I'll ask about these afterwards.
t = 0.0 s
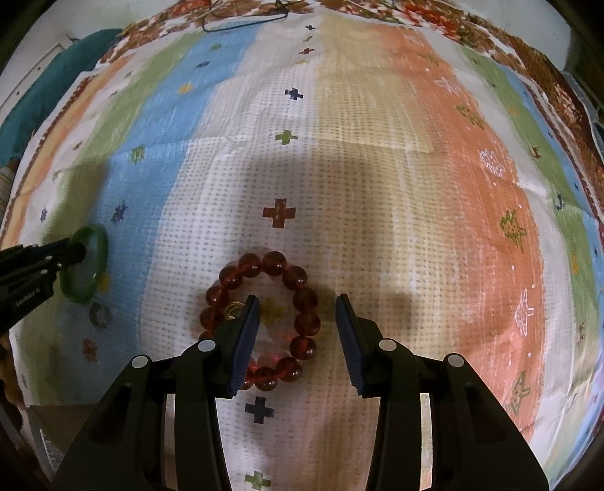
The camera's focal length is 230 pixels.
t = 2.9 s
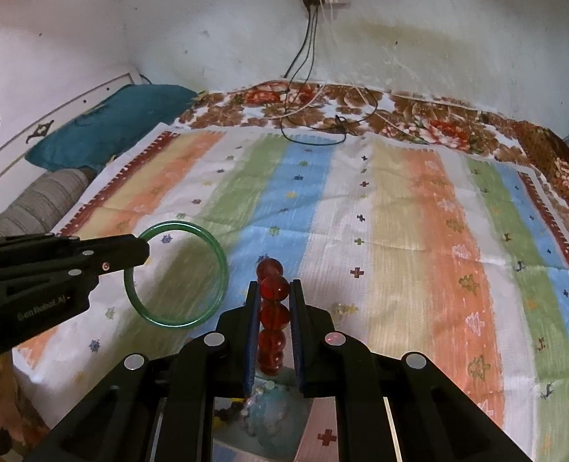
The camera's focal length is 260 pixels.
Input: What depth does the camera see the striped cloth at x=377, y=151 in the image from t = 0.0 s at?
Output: 5.9 in
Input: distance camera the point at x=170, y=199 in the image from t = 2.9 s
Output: 21.0 in
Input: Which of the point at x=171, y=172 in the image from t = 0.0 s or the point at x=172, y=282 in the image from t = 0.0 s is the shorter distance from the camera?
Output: The point at x=172, y=282 in the image from t = 0.0 s
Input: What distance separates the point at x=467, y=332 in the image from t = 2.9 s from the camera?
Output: 10.8 in
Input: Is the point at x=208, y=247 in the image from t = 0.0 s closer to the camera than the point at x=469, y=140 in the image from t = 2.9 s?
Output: Yes
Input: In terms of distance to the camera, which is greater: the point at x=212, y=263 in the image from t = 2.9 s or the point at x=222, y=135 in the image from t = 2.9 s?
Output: The point at x=222, y=135 in the image from t = 2.9 s
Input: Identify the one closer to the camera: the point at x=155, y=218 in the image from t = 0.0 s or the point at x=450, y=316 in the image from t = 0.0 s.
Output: The point at x=450, y=316 in the image from t = 0.0 s
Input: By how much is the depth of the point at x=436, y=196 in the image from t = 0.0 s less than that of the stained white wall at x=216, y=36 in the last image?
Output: 27.5 in
